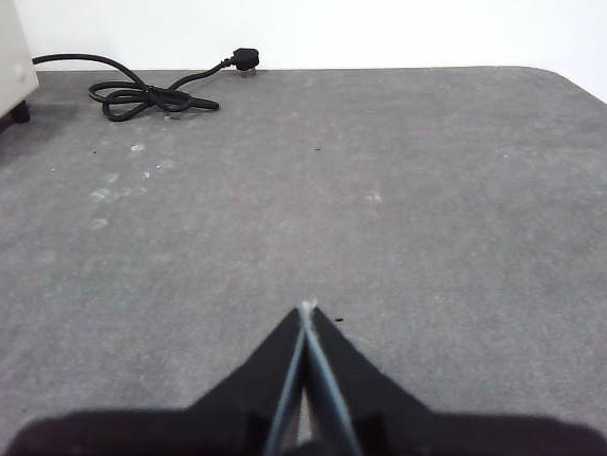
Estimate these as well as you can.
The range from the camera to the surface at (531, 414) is 24 centimeters.
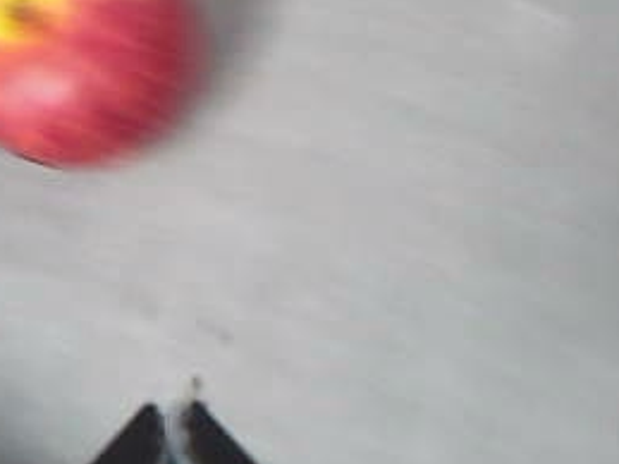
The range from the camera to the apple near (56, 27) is 28 centimeters.
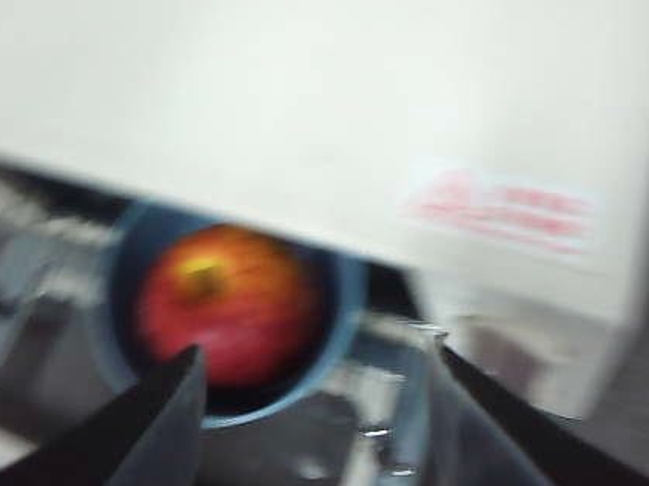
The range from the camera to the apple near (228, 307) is 30 centimeters.
